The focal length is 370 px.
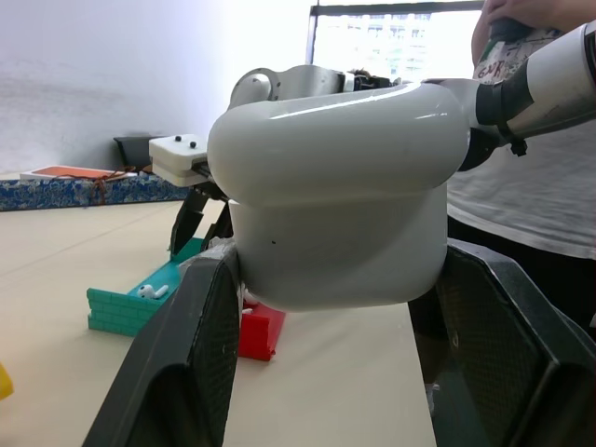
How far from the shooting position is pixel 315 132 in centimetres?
6.9

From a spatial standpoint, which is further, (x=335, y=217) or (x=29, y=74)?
(x=29, y=74)

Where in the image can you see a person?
[521, 186]

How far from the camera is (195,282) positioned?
0.240 ft

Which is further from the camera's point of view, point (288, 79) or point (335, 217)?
point (288, 79)

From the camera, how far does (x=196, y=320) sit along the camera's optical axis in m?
0.06

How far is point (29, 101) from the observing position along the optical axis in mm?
810

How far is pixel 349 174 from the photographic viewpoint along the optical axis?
7.1cm

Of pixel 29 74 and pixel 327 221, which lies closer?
pixel 327 221

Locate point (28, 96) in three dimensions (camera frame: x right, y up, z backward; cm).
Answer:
(-59.8, 29.4, -80.9)

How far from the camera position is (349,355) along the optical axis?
0.31m

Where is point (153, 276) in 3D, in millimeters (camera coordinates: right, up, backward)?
(-150, -51, -383)

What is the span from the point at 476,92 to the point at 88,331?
0.40 metres

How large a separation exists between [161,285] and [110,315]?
70mm

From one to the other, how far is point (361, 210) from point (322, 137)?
0.066 ft

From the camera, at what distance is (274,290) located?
9.0 centimetres

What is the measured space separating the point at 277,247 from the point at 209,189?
0.26 meters

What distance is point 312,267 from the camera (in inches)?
3.41
